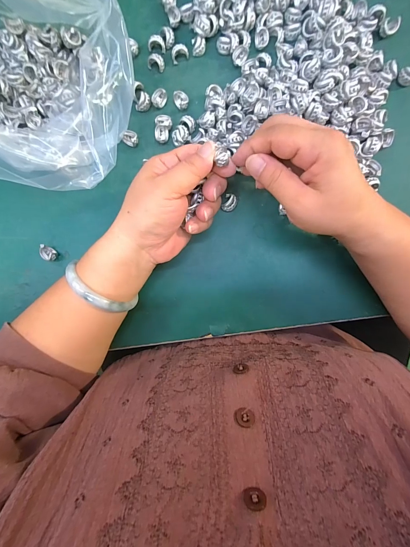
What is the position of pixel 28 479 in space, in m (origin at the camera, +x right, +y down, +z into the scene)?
(-0.105, 0.122, 0.154)

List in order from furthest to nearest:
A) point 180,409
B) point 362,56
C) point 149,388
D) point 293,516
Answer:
point 362,56 → point 149,388 → point 180,409 → point 293,516

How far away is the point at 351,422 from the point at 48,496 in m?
0.19

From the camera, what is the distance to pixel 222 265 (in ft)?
0.91

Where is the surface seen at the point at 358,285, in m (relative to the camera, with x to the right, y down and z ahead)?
(0.160, 0.013, 0.270)

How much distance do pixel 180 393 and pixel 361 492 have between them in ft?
0.40

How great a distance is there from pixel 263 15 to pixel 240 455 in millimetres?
392

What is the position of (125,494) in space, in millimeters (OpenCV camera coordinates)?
(-45, 124, 146)

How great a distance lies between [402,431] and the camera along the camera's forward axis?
0.510 ft

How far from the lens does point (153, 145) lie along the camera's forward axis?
283mm

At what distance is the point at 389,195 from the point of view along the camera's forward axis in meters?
0.26

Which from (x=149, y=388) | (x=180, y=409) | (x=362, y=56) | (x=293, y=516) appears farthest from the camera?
(x=362, y=56)

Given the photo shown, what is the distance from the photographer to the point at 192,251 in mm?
277

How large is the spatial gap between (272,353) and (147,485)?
13.8 centimetres

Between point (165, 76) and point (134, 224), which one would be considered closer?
point (134, 224)

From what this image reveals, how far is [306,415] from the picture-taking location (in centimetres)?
17.7

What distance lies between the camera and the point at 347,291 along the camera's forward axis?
0.890 ft

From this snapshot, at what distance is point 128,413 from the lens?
193 millimetres

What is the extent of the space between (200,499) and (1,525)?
0.336 ft

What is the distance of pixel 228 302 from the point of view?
277 millimetres

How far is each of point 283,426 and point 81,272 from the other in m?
0.19

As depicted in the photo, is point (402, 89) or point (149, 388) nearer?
point (149, 388)
